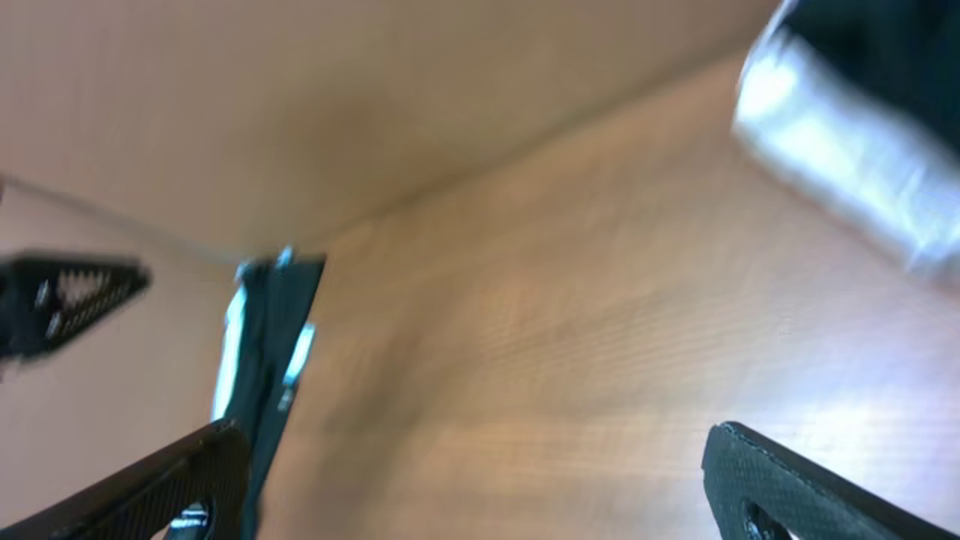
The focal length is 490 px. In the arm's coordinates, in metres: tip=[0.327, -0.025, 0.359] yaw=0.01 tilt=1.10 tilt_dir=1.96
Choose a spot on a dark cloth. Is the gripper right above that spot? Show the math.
Dark cloth: at (888, 39)
Spot straight below the gripper: (777, 534)
Gap right in the picture ≈ 0.154 m
Gap up in the picture ≈ 0.251 m
Picture right, in the arm's axes = (cos(yaw), sin(yaw)) = (cos(0.01), sin(0.01)) = (1.000, 0.010)
Picture up, in the arm's axes = (-sin(yaw), cos(yaw)) = (-0.010, 1.000)
Move = gap right × picture right + gap up × picture up = 0.154 × (1.000, 0.010) + 0.251 × (-0.010, 1.000) = (0.151, 0.253) m
New position = tip + move = (0.327, -0.025) + (0.151, 0.253) = (0.478, 0.228) m
Length of the move = √(0.151² + 0.253²) = 0.295 m
Lined up (within 0.02 m)? 0.295 ≥ 0.02, so no
